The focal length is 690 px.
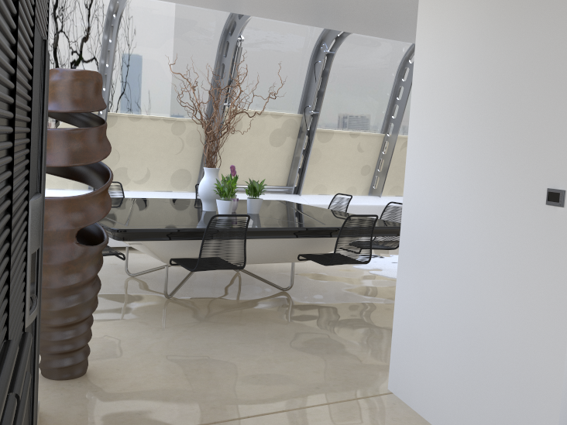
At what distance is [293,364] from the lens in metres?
4.66

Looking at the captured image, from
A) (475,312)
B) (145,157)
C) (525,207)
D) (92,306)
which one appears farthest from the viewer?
(145,157)

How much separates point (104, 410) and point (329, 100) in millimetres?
7281

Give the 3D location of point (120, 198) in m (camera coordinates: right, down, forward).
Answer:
(-1.81, -0.16, 7.58)

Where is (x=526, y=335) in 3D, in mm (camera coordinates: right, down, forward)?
(1066, 540, 3049)

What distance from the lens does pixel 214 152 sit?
684 centimetres

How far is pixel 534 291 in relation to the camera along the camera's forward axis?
9.85ft

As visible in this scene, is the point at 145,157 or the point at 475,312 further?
the point at 145,157

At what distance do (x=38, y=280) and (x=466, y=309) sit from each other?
2091mm

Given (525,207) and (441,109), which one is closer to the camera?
(525,207)

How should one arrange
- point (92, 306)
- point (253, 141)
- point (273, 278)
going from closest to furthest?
1. point (92, 306)
2. point (273, 278)
3. point (253, 141)

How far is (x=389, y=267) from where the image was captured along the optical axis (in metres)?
8.70

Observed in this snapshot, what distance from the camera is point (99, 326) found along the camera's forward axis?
5.24m

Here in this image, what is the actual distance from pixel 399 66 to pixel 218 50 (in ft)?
10.1

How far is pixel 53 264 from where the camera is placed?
3904 mm

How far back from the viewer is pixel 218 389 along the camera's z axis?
4.10 m

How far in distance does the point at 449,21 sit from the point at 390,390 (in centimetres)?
221

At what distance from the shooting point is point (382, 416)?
152 inches

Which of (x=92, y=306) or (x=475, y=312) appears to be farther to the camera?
(x=92, y=306)

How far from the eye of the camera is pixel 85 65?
27.1 ft

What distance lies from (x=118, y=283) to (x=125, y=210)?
31.5 inches

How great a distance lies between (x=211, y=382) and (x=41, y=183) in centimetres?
212

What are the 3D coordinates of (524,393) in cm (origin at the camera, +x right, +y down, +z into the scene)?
(106, 79, 305)
